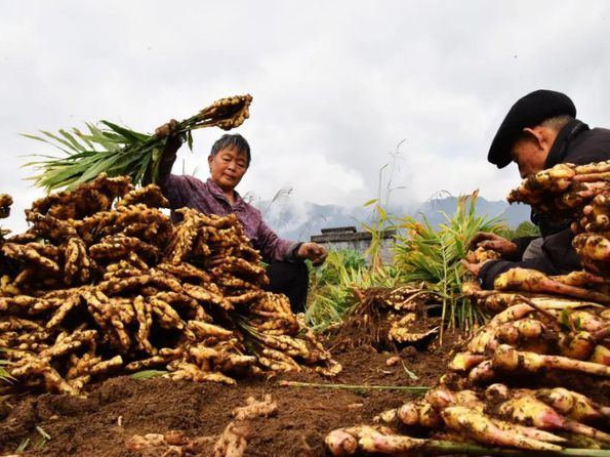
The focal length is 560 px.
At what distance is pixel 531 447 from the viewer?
1.06m

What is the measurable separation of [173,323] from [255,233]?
243 cm

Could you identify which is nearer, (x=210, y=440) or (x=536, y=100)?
(x=210, y=440)

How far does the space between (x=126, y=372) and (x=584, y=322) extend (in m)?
1.70

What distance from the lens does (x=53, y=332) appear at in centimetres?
222

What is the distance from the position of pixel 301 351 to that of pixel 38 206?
1.34m

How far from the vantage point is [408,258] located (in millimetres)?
4528

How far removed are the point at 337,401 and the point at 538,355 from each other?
96 cm

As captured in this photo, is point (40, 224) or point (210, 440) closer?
point (210, 440)

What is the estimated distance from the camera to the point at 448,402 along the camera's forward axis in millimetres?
1232

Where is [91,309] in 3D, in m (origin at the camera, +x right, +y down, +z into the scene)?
(-0.82, 0.32, 2.18)

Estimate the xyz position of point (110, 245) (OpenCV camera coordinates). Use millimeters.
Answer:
(-821, 71, 2374)

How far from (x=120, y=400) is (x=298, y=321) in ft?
3.94

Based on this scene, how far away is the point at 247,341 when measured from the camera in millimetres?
2613

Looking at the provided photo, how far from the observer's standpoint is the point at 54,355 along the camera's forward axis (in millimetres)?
2085

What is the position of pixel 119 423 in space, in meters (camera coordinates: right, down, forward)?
(-0.59, 0.62, 1.79)

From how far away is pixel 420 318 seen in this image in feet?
12.8

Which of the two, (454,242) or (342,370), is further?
(454,242)

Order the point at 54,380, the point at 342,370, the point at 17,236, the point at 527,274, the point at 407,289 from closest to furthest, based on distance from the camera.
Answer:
the point at 527,274 < the point at 54,380 < the point at 17,236 < the point at 342,370 < the point at 407,289

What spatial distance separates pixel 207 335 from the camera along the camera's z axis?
235 centimetres

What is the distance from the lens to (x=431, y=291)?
4022 mm

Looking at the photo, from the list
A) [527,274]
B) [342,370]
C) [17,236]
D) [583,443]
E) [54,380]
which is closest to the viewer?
[583,443]

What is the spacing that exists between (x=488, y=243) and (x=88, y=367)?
2439 mm
